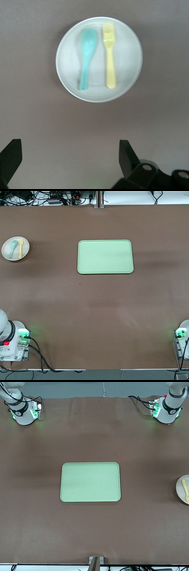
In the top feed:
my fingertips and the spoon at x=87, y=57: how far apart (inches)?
Roughly 10.1 in
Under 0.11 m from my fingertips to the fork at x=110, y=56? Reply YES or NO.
NO
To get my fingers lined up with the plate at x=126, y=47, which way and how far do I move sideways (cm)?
Right by 11.7 cm
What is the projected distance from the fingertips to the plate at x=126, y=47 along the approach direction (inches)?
Roughly 9.2 in
